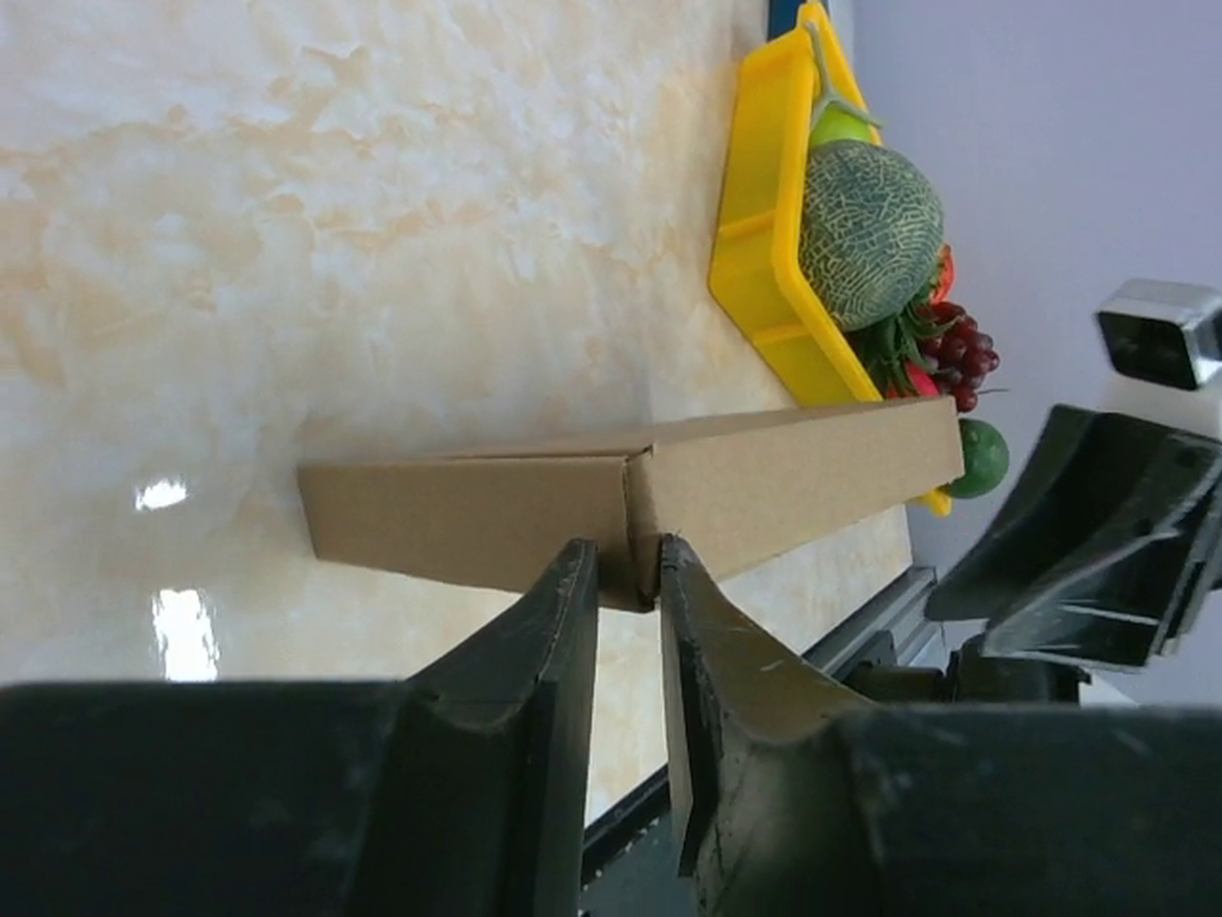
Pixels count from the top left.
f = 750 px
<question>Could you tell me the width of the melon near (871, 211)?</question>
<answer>3.6 inches.</answer>
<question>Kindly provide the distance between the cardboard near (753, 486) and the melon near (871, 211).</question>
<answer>12.7 inches.</answer>
